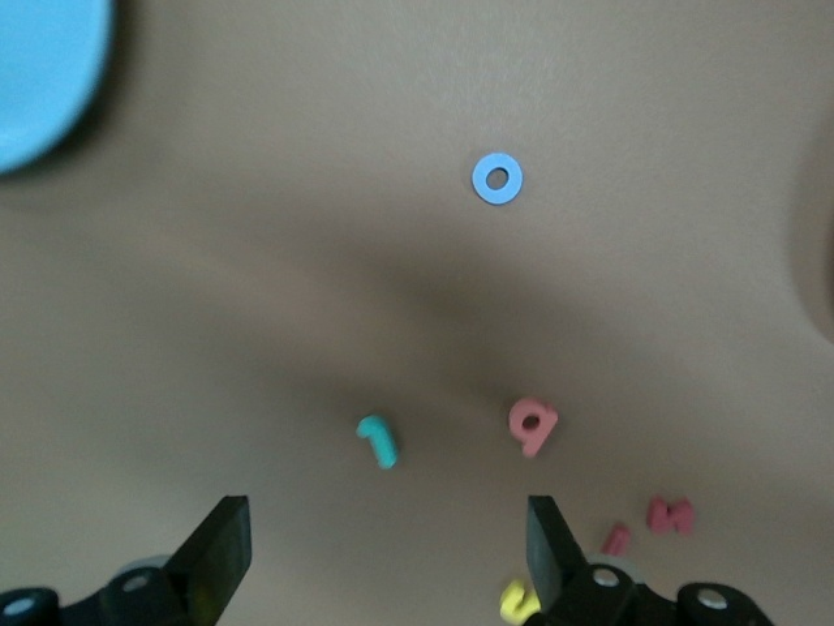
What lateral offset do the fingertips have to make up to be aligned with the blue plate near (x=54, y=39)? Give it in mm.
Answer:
The lateral offset of the blue plate near (x=54, y=39) from the gripper fingertips is 168 millimetres left.
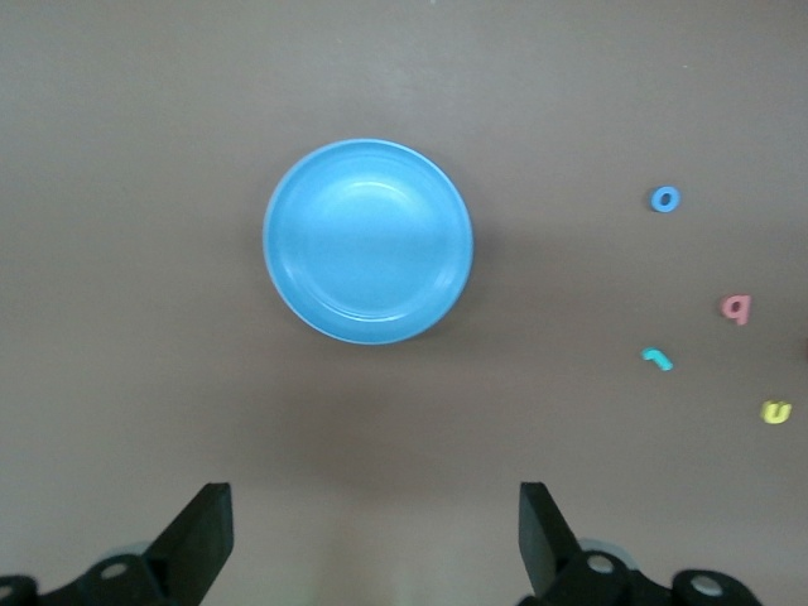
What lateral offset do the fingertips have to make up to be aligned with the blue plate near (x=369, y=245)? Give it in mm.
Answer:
The lateral offset of the blue plate near (x=369, y=245) from the gripper fingertips is 29 millimetres left.
